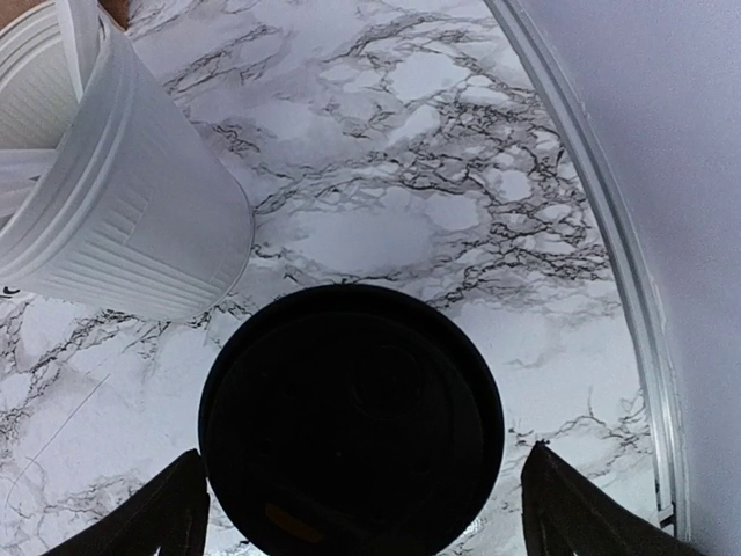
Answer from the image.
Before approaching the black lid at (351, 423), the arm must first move 4 millimeters left and 10 millimeters up.
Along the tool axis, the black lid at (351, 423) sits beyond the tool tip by 10 millimeters.
